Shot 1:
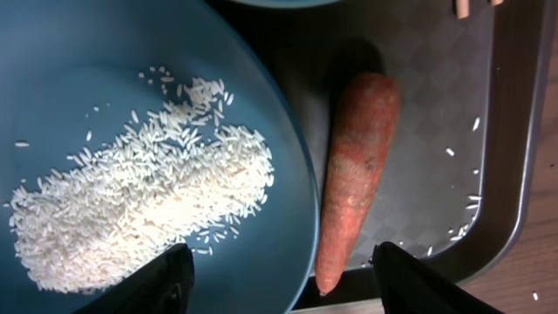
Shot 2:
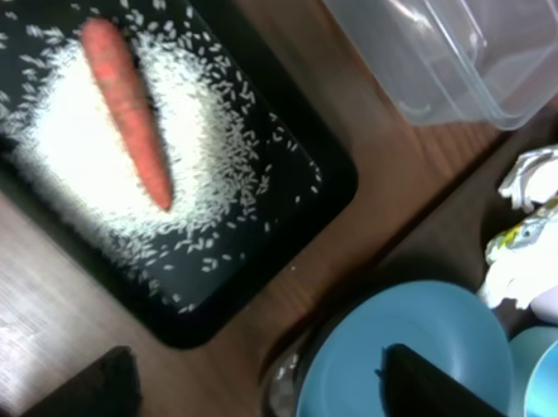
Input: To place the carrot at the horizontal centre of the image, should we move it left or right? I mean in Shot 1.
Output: left
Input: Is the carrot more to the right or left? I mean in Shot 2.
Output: left
